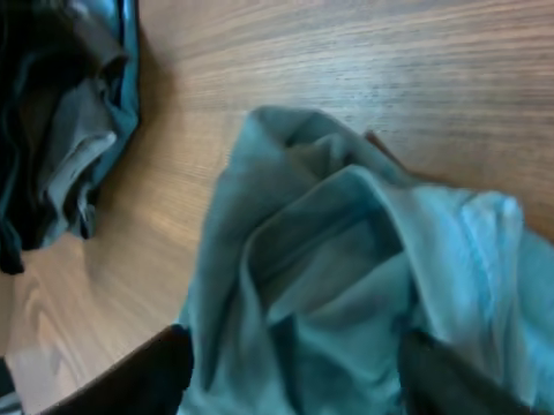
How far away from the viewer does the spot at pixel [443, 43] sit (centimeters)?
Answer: 15.1 cm.
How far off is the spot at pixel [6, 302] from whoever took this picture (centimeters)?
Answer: 74.0 cm.
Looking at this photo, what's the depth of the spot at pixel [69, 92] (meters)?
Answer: 0.320 m.
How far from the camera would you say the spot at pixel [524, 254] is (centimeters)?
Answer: 11.2 cm.
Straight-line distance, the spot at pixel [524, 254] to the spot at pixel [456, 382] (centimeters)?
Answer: 6.9 cm.
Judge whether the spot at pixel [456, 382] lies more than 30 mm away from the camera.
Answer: Yes.
